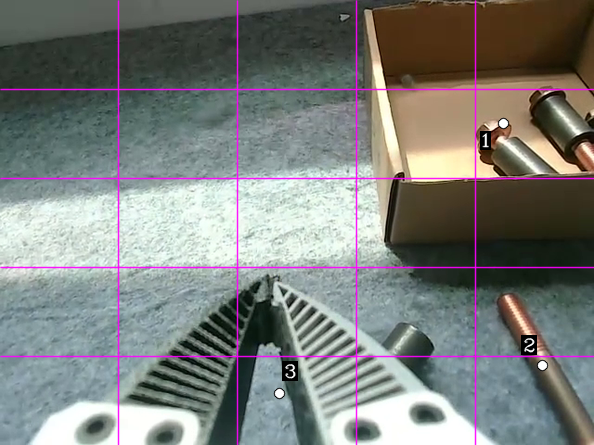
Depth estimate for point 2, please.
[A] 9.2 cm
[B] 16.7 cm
[B] 16.7 cm

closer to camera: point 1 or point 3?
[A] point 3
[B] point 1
[A] point 3

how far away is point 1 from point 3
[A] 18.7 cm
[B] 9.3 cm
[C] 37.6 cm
[A] 18.7 cm

